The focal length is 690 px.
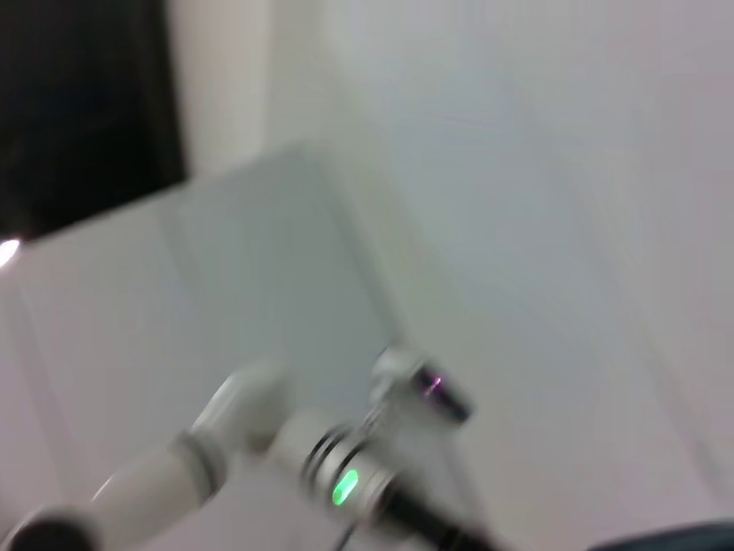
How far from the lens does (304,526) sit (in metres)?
1.259

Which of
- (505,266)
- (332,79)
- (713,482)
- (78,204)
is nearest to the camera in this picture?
(713,482)

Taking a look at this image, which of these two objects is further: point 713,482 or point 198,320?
point 198,320

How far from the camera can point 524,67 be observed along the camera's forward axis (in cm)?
74.9

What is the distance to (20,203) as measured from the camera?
151.14 inches

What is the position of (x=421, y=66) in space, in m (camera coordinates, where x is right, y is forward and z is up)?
(0.064, 0.960, 0.292)

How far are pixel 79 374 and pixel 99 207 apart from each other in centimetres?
278.8

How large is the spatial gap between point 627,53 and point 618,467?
50.8 centimetres

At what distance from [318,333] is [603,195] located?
2.905 ft

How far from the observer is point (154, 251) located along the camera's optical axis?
4.894 ft

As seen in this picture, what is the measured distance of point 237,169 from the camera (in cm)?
154.8

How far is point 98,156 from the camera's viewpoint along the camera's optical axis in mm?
3956

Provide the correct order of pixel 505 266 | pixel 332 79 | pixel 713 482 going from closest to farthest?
pixel 713 482 → pixel 505 266 → pixel 332 79

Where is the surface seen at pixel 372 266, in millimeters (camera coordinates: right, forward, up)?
(-6, 1517, 24)

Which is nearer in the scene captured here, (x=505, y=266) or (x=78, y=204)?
(x=505, y=266)

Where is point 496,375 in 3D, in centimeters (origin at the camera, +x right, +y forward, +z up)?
(19.3, 110.6, -15.6)

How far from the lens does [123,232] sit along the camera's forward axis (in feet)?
4.900

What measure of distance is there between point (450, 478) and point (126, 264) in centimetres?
80.3

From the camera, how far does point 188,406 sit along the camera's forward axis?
56.40 inches

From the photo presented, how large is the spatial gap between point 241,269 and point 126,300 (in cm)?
24.4

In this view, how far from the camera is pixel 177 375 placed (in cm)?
144.3

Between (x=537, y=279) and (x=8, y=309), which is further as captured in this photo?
(x=8, y=309)

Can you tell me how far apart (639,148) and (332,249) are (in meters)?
0.954
